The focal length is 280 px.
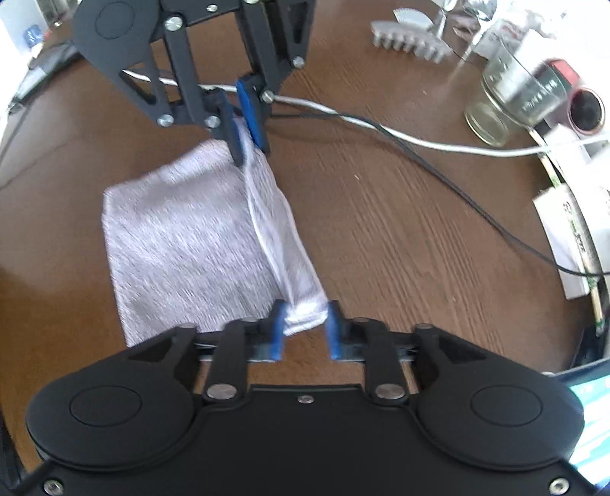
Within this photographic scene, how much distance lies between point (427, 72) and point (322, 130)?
0.182m

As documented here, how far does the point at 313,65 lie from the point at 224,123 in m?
0.182

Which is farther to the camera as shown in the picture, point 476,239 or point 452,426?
point 476,239

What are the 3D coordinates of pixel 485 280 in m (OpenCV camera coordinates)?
(0.151, 0.022, 0.210)

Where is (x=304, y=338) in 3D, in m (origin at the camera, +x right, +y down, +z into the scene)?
(-0.004, 0.056, 0.186)

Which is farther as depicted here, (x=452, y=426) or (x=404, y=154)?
(x=404, y=154)

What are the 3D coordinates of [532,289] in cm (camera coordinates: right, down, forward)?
(22.0, 3.4, 21.5)

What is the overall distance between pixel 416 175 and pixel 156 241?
21.7cm

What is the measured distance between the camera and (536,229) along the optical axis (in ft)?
0.768

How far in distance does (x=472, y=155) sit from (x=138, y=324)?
0.334 meters

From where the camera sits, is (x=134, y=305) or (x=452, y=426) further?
(x=134, y=305)

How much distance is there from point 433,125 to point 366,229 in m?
0.146

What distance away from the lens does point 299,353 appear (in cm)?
18.4

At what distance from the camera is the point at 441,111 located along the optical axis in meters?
0.256

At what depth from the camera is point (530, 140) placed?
26.1 cm

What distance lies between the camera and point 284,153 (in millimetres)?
225

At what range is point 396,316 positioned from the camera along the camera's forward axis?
193mm

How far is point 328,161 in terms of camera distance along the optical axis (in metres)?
0.224

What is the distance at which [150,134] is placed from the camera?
0.715 ft

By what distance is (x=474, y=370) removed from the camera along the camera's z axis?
6.0 cm

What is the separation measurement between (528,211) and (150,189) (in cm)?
36.8
